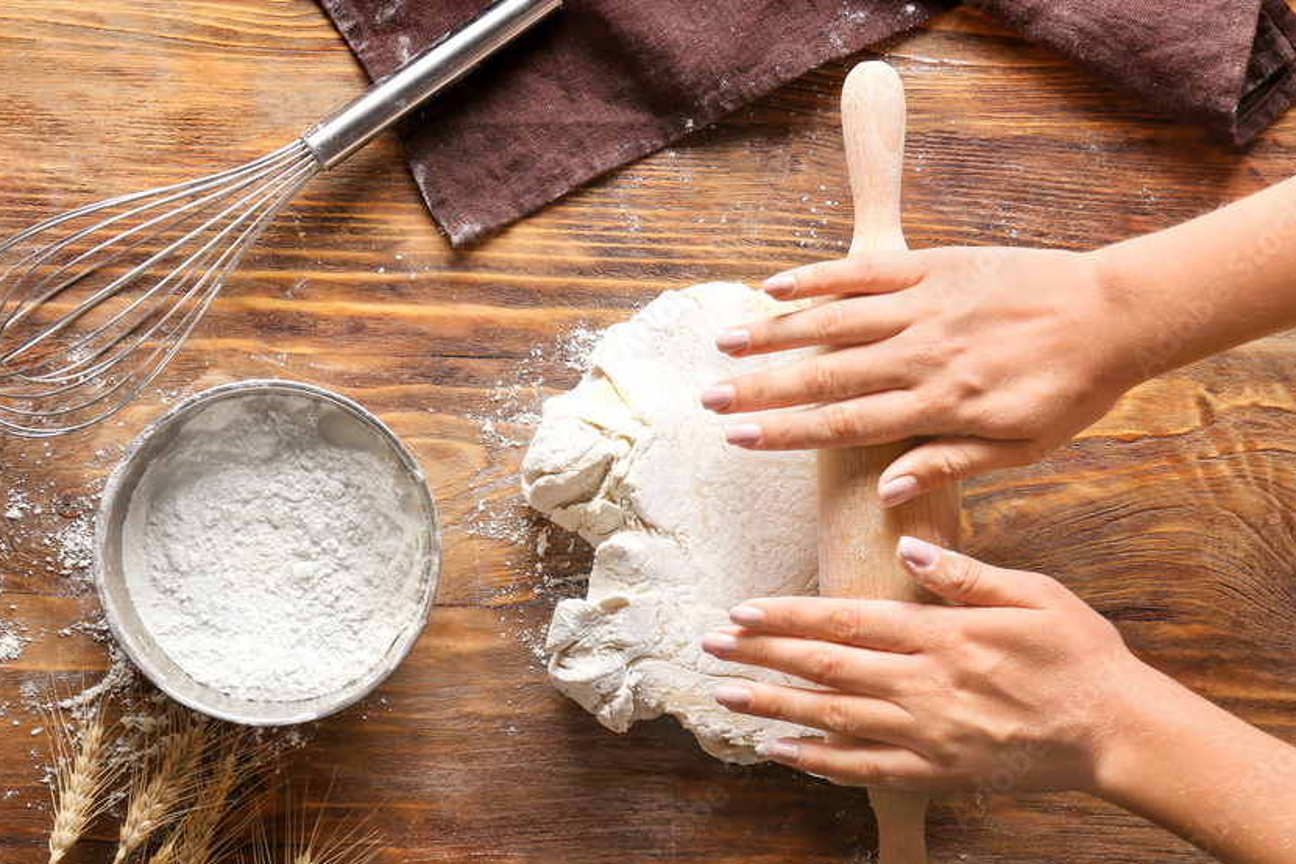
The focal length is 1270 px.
From the image, the width of the small metal bowl at 117,576 is estimated at 15.6 cm.
